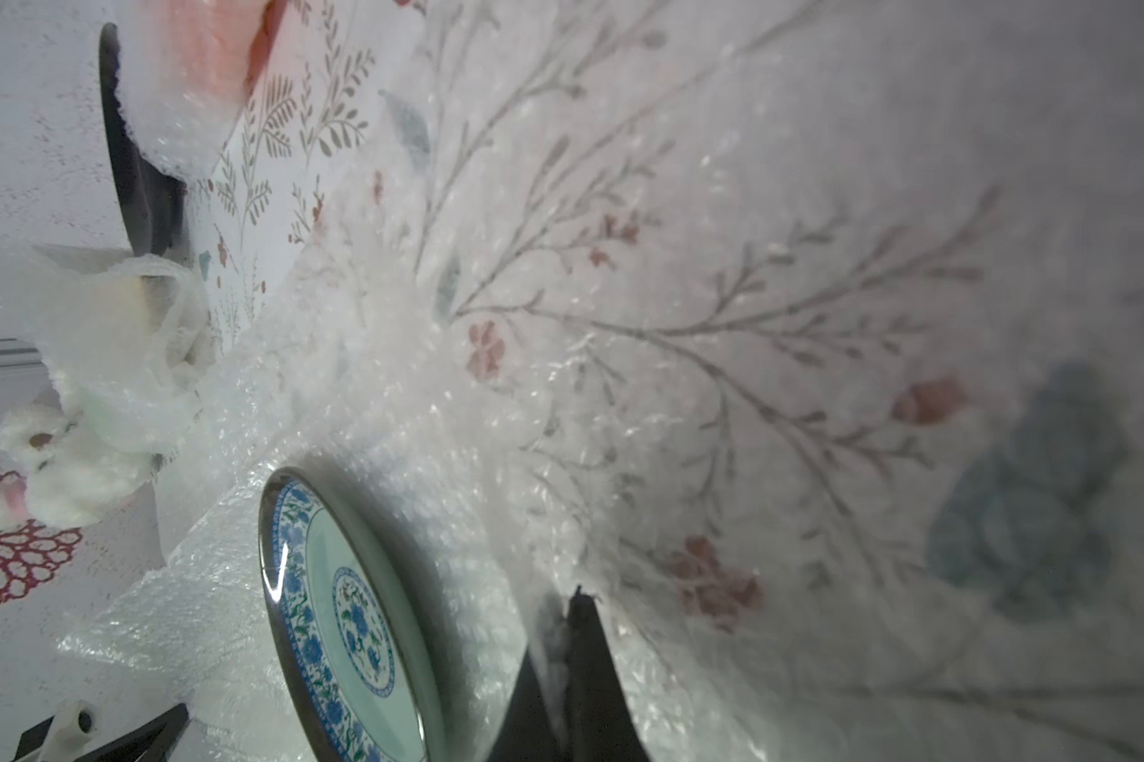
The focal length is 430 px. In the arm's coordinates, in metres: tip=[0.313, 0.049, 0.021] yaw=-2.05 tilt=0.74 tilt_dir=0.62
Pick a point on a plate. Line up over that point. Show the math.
Plate: at (351, 621)
Where the gripper would land: (604, 595)
Error right in the image ≈ -0.120 m
Error up in the image ≈ -0.058 m
Image right, in the arm's axes = (cos(yaw), sin(yaw)) = (cos(-2.05), sin(-2.05)) = (-0.461, -0.887)
Image up, in the arm's axes = (-sin(yaw), cos(yaw)) = (0.887, -0.461)
Move = error right × image right + error up × image up = -0.120 × (-0.461, -0.887) + (-0.058) × (0.887, -0.461) = (0.004, 0.133) m
Target = tip + move = (0.313, 0.049) + (0.004, 0.133) = (0.317, 0.182) m
Distance to move = √(0.004² + 0.133²) = 0.133 m
Lined up already (within 0.02 m)? 0.133 ≥ 0.02, so no
